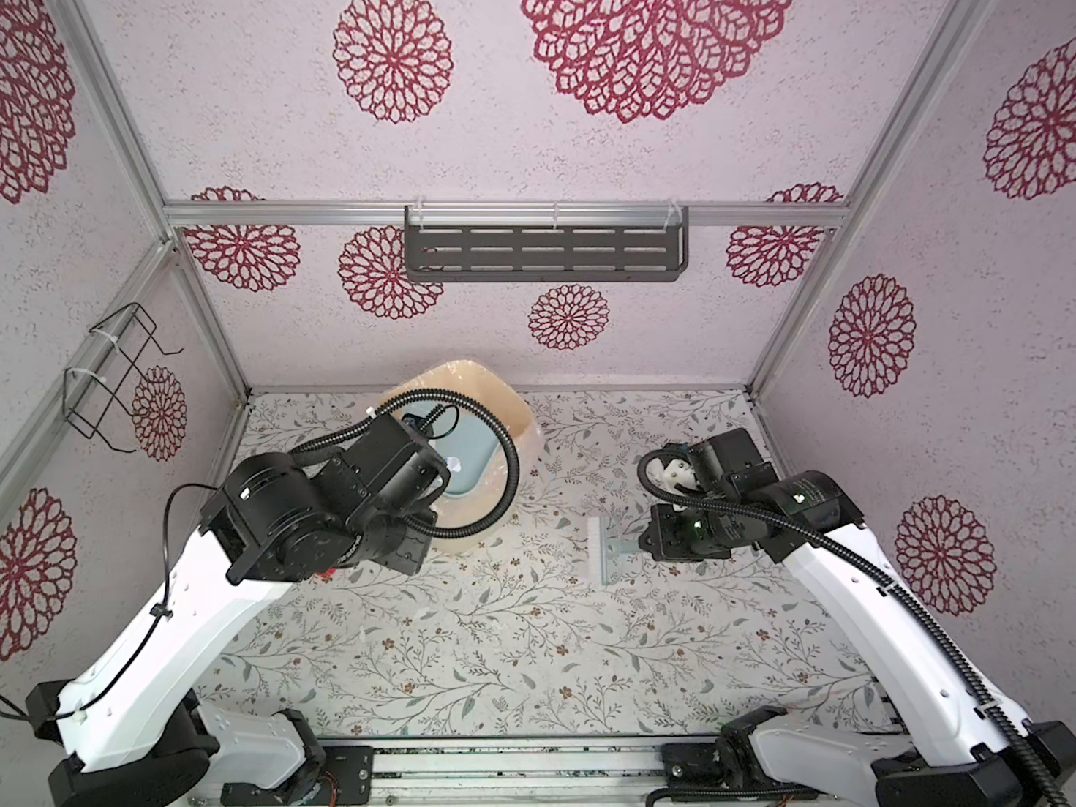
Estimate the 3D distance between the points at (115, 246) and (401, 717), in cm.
85.3
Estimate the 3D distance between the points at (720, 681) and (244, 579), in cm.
77.3
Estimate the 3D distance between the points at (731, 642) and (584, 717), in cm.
27.6
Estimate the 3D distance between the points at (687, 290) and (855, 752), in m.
0.835
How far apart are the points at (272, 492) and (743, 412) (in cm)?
111.5
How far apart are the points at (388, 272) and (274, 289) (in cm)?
22.9
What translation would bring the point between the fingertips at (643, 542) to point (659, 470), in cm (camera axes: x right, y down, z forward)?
0.7, -10.1, -4.5
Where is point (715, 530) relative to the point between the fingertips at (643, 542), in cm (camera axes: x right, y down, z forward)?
3.0, -4.3, -15.9
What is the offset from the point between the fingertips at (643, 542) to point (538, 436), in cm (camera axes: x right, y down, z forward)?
-13.4, -14.7, 8.8
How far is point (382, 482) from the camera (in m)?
0.414
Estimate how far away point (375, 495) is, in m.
0.417
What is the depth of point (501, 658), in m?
0.864
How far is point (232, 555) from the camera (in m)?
0.355
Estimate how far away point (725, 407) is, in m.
1.212
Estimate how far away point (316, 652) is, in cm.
86.9
